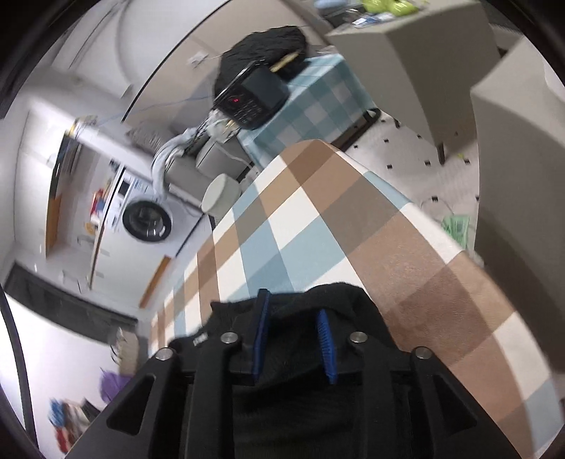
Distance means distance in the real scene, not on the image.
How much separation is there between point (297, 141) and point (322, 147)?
24.53 inches

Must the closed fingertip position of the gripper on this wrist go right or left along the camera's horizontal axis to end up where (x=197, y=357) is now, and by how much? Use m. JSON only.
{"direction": "left", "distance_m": 0.036}

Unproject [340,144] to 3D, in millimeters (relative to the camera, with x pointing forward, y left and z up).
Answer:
(940, -242, 470)

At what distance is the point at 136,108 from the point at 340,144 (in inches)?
88.97

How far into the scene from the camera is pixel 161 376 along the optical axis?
0.053m

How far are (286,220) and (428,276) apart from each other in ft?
0.640

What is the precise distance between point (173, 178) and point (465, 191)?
1.802 meters

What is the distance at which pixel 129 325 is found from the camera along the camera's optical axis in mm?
2328

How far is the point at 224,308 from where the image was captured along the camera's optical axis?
9.87 inches

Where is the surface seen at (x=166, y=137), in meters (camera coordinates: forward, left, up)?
(1.599, 1.151, 0.978)

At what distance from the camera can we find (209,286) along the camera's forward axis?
0.369 metres

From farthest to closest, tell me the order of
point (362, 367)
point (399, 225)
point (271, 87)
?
1. point (271, 87)
2. point (399, 225)
3. point (362, 367)

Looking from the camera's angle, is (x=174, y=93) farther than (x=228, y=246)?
Yes

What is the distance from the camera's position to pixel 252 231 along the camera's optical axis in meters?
0.339

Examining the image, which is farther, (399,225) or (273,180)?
(273,180)

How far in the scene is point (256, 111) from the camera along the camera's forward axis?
2.446 feet

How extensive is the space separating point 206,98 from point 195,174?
1.061 metres

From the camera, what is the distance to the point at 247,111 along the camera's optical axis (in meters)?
0.740

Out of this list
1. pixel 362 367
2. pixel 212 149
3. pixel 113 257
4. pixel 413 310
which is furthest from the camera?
pixel 113 257

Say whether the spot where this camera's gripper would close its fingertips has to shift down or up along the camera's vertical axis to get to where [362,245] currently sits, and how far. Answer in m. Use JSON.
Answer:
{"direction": "up", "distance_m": 0.034}

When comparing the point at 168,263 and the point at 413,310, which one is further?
the point at 168,263

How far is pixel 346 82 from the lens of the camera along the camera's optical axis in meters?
0.713

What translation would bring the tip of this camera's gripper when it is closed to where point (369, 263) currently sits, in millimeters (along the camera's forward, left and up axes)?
(59, -71, 17)

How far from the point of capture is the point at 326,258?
0.224 m

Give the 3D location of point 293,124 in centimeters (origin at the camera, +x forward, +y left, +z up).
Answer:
(80.2, -1.6, 49.0)

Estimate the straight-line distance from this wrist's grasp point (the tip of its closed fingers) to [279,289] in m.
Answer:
0.125

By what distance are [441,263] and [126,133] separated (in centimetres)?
234.8
